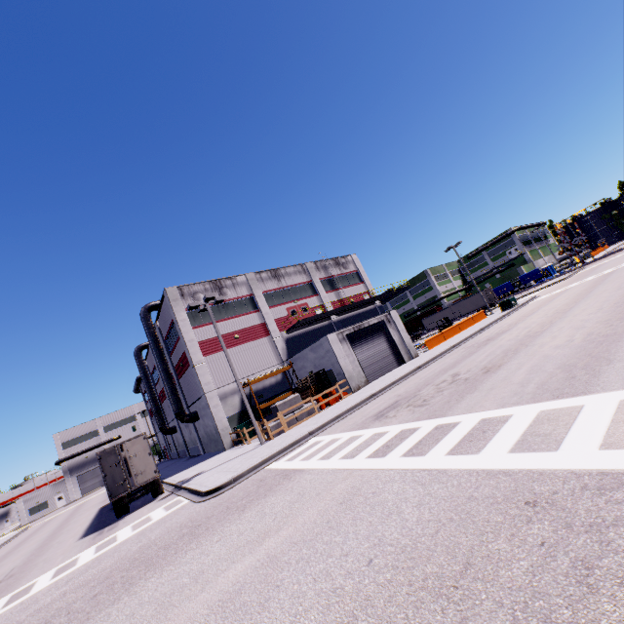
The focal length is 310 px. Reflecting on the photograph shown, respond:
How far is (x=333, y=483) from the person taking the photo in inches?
325

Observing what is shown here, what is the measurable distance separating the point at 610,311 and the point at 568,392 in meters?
8.93

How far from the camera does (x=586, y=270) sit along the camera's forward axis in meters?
42.7

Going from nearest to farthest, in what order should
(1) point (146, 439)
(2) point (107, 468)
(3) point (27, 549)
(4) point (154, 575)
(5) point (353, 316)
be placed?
(4) point (154, 575), (2) point (107, 468), (1) point (146, 439), (3) point (27, 549), (5) point (353, 316)

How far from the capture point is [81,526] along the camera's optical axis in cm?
2238

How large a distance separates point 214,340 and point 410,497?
25.1 meters

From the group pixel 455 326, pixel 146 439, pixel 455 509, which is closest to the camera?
pixel 455 509

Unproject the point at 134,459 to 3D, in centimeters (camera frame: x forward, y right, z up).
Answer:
(1897, -1082, -898)

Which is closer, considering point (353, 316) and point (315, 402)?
point (315, 402)

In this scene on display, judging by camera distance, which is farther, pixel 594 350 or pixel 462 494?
pixel 594 350

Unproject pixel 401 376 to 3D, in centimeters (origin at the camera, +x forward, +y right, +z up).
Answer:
(2072, 592, -431)

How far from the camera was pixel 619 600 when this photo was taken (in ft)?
8.64

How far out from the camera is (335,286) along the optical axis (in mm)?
38938

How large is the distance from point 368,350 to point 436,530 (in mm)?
22464

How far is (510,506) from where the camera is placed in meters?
4.34

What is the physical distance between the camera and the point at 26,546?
26.0 meters

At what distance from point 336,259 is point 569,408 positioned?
35.5 m

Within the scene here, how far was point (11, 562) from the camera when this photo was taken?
2123cm

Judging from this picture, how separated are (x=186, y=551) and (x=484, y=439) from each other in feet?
26.5

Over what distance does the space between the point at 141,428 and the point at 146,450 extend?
70.2 meters

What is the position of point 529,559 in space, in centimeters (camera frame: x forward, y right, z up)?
(340, 237, -269)

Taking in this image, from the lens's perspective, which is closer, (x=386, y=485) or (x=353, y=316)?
(x=386, y=485)

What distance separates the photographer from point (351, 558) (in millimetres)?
4828
